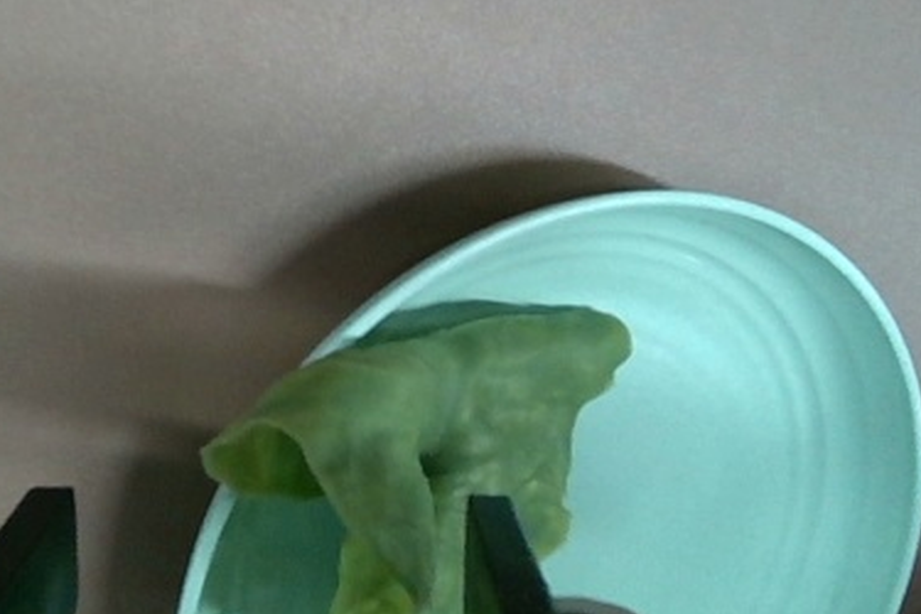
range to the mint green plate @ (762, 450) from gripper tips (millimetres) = 148
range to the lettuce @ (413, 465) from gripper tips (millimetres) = 30
